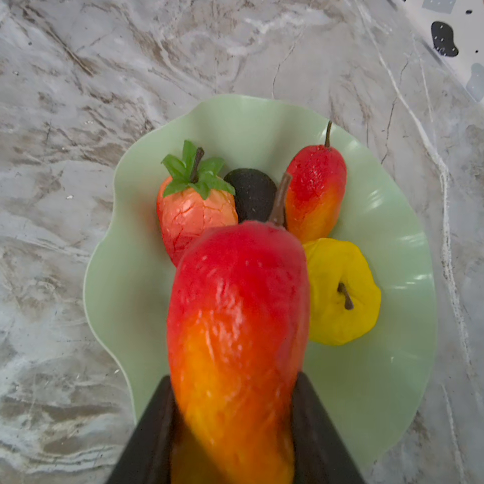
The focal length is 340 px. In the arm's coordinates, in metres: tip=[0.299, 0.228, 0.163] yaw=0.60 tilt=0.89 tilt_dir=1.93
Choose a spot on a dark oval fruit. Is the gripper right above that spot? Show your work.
Dark oval fruit: pixel (256, 188)
Where the gripper would land: (230, 391)
Offset right in the picture ≈ 0.047 m
Offset up in the picture ≈ 0.105 m
Picture right, in the arm's axes = (cos(yaw), sin(yaw)) = (cos(0.60), sin(0.60)) = (0.825, 0.565)
Picture up, in the arm's axes = (-sin(yaw), cos(yaw)) = (-0.565, 0.825)
Move = offset right * picture right + offset up * picture up = 0.047 * (0.825, 0.565) + 0.105 * (-0.565, 0.825) = (-0.021, 0.113) m
Goal = tip + move = (0.299, 0.228) + (-0.021, 0.113) = (0.278, 0.341) m
Length of the move = sqrt((-0.021)^2 + 0.113^2) = 0.115 m
Lined up (within 0.02 m)? 0.115 >= 0.02, so no
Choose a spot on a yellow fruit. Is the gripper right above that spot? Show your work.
Yellow fruit: pixel (346, 293)
Where the gripper would land: (230, 391)
Offset right in the picture ≈ 0.097 m
Offset up in the picture ≈ 0.038 m
Picture right, in the arm's axes = (cos(yaw), sin(yaw)) = (cos(0.60), sin(0.60)) = (0.825, 0.565)
Picture up, in the arm's axes = (-sin(yaw), cos(yaw)) = (-0.565, 0.825)
Move = offset right * picture right + offset up * picture up = 0.097 * (0.825, 0.565) + 0.038 * (-0.565, 0.825) = (0.059, 0.086) m
Goal = tip + move = (0.299, 0.228) + (0.059, 0.086) = (0.358, 0.314) m
Length of the move = sqrt(0.059^2 + 0.086^2) = 0.104 m
Lined up (within 0.02 m)? 0.104 >= 0.02, so no
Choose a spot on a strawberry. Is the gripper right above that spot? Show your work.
Strawberry: pixel (195, 196)
Where the gripper would land: (230, 391)
Offset right in the picture ≈ 0.001 m
Offset up in the picture ≈ 0.083 m
Picture right, in the arm's axes = (cos(yaw), sin(yaw)) = (cos(0.60), sin(0.60)) = (0.825, 0.565)
Picture up, in the arm's axes = (-sin(yaw), cos(yaw)) = (-0.565, 0.825)
Move = offset right * picture right + offset up * picture up = 0.001 * (0.825, 0.565) + 0.083 * (-0.565, 0.825) = (-0.046, 0.069) m
Goal = tip + move = (0.299, 0.228) + (-0.046, 0.069) = (0.253, 0.297) m
Length of the move = sqrt((-0.046)^2 + 0.069^2) = 0.083 m
Lined up (within 0.02 m)? 0.083 >= 0.02, so no
